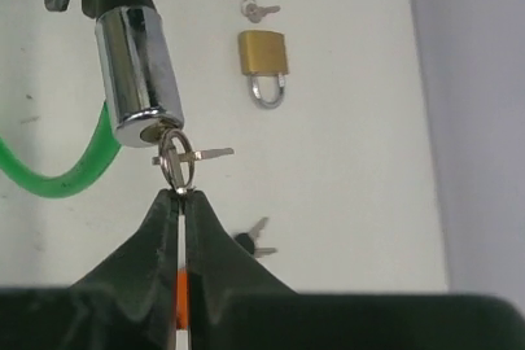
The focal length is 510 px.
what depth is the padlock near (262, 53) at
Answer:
~46.3 cm.
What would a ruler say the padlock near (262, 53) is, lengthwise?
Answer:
~7.3 cm.
